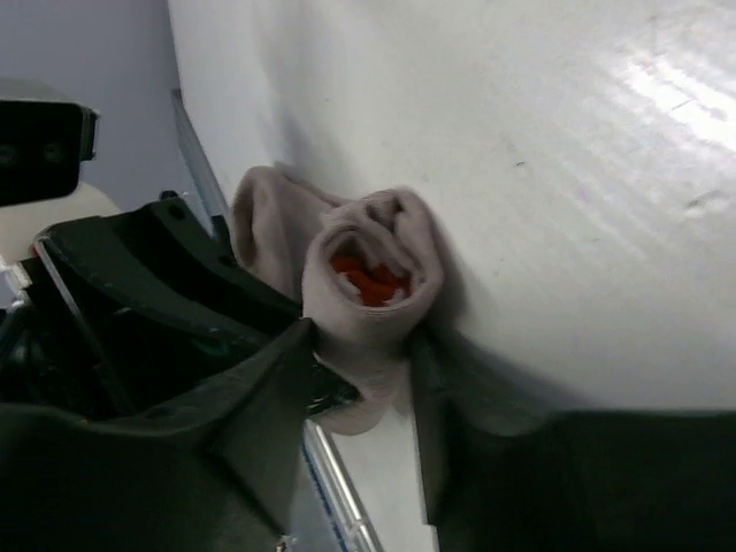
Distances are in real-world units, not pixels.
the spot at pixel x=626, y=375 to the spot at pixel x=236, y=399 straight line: 72 millimeters
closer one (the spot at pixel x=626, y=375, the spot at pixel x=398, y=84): the spot at pixel x=626, y=375
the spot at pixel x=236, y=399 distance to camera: 81 millimeters
